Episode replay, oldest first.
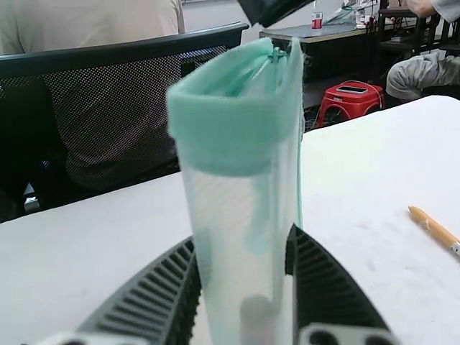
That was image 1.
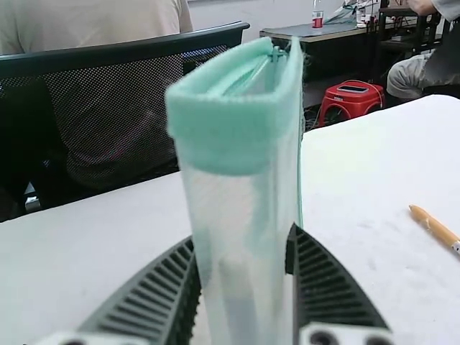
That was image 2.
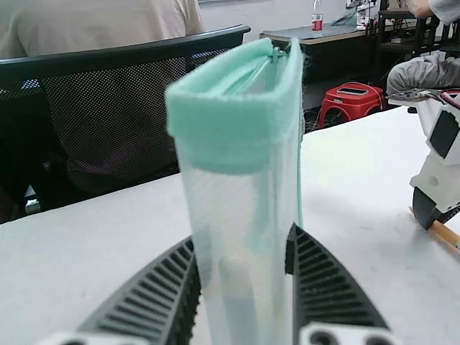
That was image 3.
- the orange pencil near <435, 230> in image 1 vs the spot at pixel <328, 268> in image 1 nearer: the spot at pixel <328, 268> in image 1
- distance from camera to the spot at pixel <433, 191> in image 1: 16.3 inches
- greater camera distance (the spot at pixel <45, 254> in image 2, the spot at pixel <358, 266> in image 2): the spot at pixel <45, 254> in image 2
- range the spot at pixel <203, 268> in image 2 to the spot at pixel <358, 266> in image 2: 10.3 inches
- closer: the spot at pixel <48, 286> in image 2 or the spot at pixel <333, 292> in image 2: the spot at pixel <333, 292> in image 2
